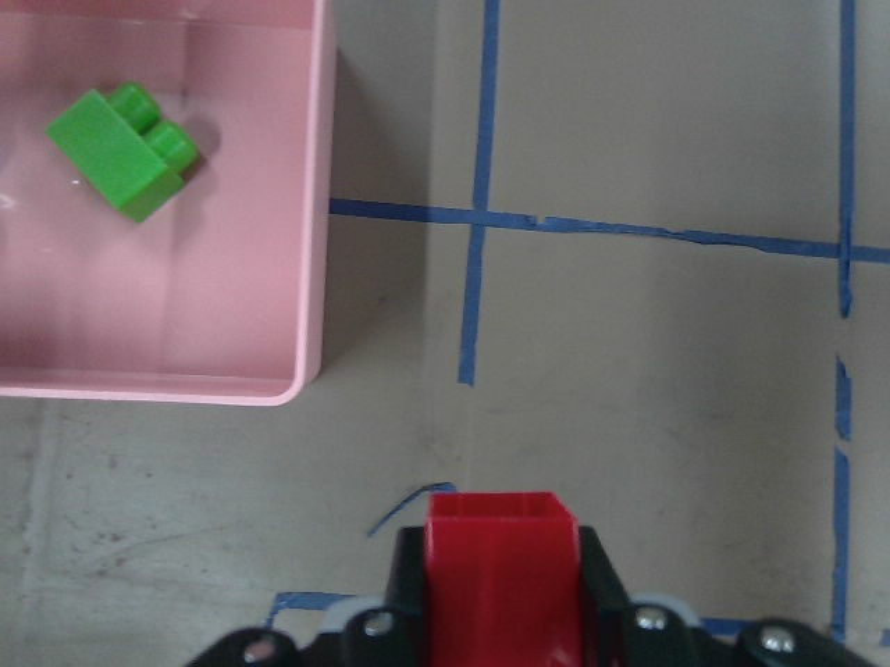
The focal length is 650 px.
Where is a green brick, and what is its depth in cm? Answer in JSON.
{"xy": [134, 153], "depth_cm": 36.3}
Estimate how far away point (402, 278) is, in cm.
40.0
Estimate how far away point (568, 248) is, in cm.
40.6
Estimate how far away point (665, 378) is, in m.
0.402
